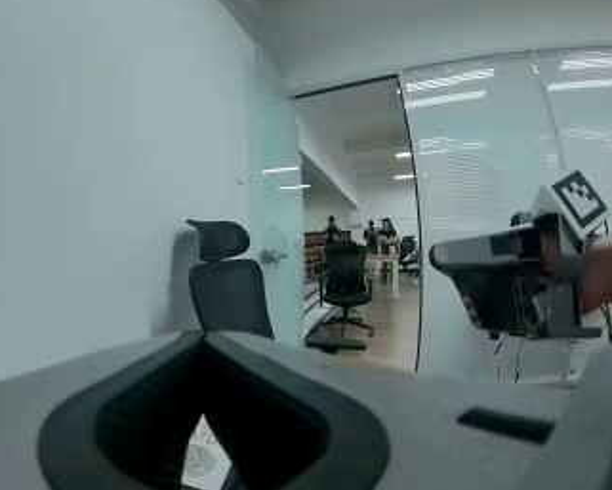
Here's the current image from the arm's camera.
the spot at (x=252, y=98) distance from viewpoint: 1.64 m.
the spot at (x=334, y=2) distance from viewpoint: 2.19 m.
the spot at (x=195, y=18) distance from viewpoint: 1.08 m.
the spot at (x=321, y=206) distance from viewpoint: 4.25 m.
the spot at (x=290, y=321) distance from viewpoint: 2.13 m.
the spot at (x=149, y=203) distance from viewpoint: 0.86 m.
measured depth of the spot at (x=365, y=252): 3.70 m.
